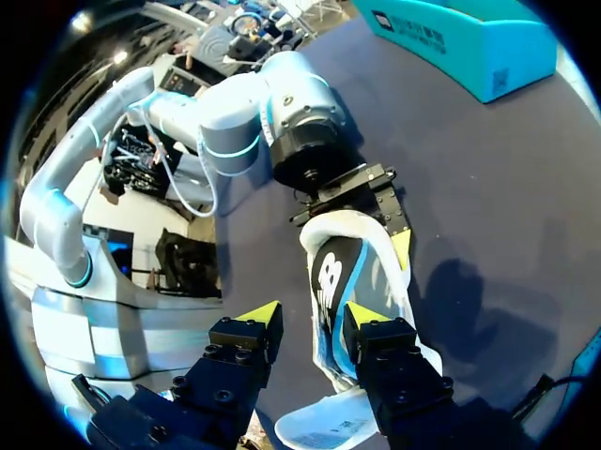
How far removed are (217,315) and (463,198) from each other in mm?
850

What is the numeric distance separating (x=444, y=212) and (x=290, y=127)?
20.9cm

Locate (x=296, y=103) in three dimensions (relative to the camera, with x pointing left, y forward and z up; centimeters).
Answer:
(2.1, 20.4, 15.4)

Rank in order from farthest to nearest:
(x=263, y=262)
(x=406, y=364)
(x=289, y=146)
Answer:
(x=263, y=262) > (x=289, y=146) > (x=406, y=364)

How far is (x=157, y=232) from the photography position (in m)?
2.26

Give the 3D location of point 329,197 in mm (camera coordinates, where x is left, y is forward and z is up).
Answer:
(-16, 208, 35)

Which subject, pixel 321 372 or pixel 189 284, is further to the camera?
pixel 189 284

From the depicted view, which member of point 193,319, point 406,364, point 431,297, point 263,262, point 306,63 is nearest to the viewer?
point 406,364

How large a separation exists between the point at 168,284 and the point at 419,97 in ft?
7.65

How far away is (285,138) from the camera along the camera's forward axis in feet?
0.51

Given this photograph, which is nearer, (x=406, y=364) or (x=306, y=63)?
(x=406, y=364)

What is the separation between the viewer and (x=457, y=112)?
7.38 inches

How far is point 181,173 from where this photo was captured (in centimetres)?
126.0

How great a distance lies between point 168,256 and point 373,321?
2.14m

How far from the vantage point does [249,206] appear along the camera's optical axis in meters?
0.42

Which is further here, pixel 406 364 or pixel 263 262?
pixel 263 262

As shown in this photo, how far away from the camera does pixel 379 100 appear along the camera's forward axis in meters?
0.27

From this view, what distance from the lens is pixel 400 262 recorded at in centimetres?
17.2

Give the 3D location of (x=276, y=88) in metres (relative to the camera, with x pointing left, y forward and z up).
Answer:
(0.052, 0.220, 0.198)

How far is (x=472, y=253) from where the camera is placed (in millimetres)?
166

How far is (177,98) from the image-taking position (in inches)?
11.02

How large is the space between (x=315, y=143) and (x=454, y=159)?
181 millimetres
